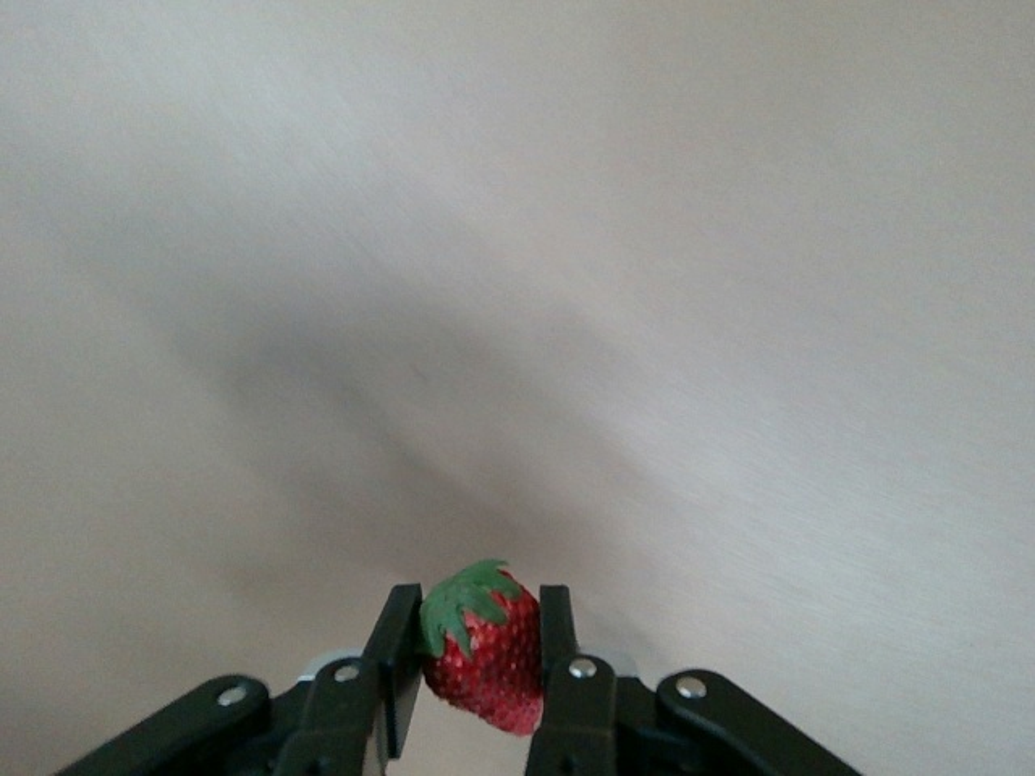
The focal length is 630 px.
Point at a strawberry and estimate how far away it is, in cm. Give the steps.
Pixel: (479, 615)
Edges: (477, 563), (484, 718)
Span in the image = √((484 - 477)² + (718 - 563)²) = 155 px
Physical span ≈ 3.3 cm
Depth = focal length · physical span / span in the image = 630 · 3.3 / 155 = 13.4 cm
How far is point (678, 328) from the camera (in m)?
0.188
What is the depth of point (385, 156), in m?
0.196
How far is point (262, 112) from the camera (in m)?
0.199
